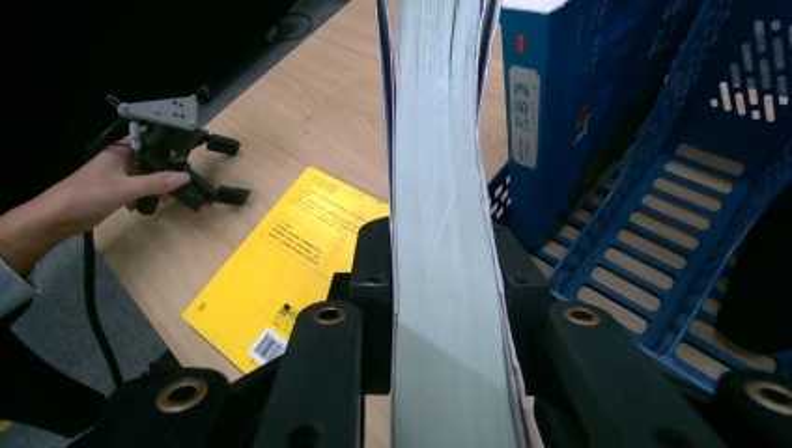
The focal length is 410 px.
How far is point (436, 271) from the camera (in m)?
0.080
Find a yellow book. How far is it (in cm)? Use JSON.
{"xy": [273, 277], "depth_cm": 42.8}
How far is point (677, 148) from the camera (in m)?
0.408
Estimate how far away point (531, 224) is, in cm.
35.2
